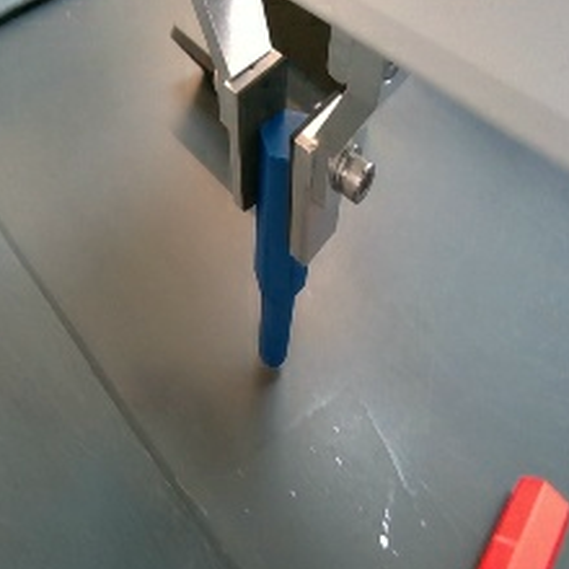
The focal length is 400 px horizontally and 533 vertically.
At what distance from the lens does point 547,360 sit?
235 mm

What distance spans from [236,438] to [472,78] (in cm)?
16.5

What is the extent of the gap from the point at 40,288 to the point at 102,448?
0.10 metres

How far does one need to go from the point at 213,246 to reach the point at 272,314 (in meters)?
0.08

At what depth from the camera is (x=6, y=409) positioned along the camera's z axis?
0.15 m

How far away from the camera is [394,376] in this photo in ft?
0.73

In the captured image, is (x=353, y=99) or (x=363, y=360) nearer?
(x=353, y=99)

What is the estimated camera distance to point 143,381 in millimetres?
207

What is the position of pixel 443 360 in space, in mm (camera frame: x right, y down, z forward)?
(88, 32, 229)

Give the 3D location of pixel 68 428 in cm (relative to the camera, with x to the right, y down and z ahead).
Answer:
(-9.1, 4.5, 16.4)

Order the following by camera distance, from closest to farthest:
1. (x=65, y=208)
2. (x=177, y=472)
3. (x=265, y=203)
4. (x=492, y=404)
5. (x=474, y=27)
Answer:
(x=474, y=27), (x=265, y=203), (x=177, y=472), (x=492, y=404), (x=65, y=208)

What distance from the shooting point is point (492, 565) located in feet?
0.57

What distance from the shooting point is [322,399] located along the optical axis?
8.36 inches

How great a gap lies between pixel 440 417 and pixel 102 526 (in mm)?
166

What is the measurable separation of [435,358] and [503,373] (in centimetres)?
3.7

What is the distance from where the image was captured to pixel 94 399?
0.18 m

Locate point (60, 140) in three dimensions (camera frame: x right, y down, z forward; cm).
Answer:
(-15.9, -7.7, 27.7)

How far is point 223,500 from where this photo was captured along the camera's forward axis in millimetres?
186

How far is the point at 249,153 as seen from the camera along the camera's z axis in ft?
0.46

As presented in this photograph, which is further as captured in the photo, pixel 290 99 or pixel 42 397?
pixel 290 99

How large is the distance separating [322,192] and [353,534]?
0.12 metres

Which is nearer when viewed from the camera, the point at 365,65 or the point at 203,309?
the point at 365,65

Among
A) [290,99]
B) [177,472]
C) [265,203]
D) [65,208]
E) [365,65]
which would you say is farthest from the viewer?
[290,99]
